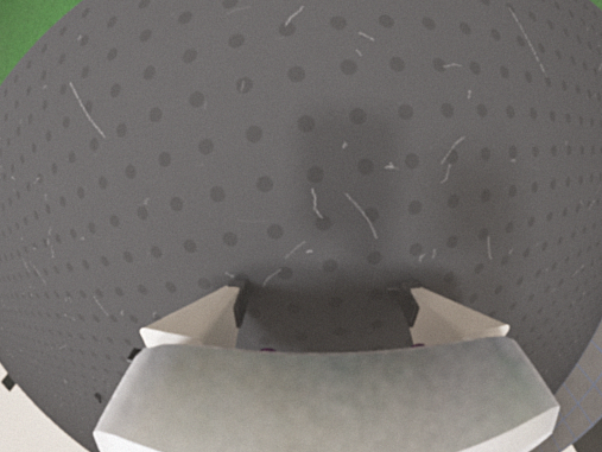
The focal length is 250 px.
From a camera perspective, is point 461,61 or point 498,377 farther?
point 461,61

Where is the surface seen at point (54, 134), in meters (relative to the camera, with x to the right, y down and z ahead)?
(-0.128, -0.048, 0.080)

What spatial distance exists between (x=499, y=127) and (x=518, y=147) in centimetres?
1.6

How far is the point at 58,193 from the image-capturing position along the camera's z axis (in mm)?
91

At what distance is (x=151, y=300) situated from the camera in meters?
0.11

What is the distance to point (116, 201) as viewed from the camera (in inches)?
3.64

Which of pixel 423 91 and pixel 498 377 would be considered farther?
pixel 423 91

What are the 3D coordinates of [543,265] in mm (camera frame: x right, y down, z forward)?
(150, 24, 104)

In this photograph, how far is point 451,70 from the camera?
74mm

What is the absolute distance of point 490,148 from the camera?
8.4 cm

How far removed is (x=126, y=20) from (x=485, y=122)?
0.16 meters

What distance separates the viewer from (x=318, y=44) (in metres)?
0.07

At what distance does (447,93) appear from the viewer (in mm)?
78

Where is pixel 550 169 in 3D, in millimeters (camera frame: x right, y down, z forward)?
(132, -31, 85)

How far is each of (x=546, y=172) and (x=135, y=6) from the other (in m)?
0.21

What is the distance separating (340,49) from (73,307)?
8.33 inches

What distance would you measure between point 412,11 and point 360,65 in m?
0.04

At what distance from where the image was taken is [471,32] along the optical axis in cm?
6.7

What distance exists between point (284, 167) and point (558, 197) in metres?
0.15

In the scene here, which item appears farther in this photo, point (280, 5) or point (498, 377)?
point (280, 5)

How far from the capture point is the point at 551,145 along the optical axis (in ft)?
0.27
